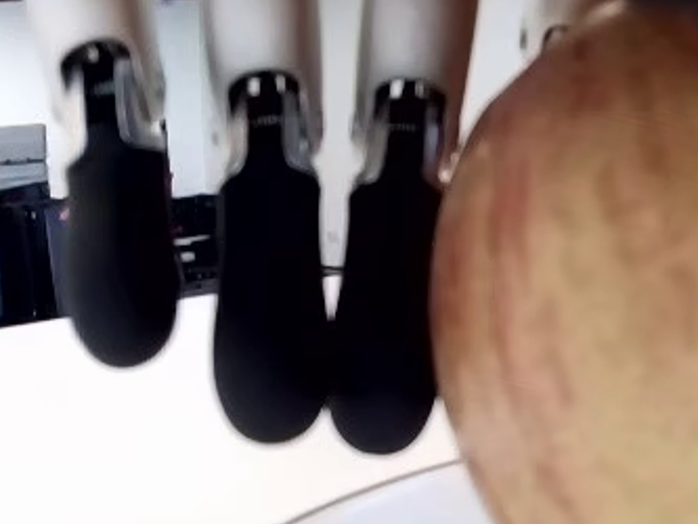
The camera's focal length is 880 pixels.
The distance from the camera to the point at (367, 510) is 14.8 cm.
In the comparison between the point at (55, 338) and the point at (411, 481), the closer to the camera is the point at (411, 481).
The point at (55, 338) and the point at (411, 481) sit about 43.0 cm from each other.
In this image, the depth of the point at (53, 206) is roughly 376.5 cm.
